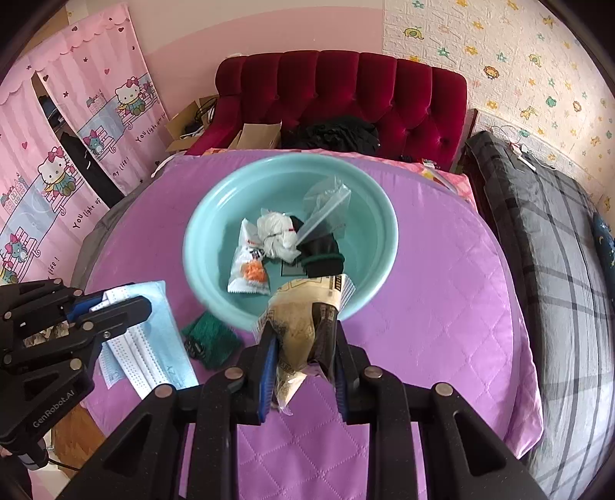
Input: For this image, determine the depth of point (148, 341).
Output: I'd say 13.5 cm.
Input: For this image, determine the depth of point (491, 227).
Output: I'd say 78.9 cm.
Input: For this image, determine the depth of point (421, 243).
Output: I'd say 34.6 cm.
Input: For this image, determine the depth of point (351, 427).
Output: I'd say 23.7 cm.
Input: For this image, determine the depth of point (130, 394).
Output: I'd say 27.0 cm.
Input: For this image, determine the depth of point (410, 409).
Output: I'd say 6.5 cm.
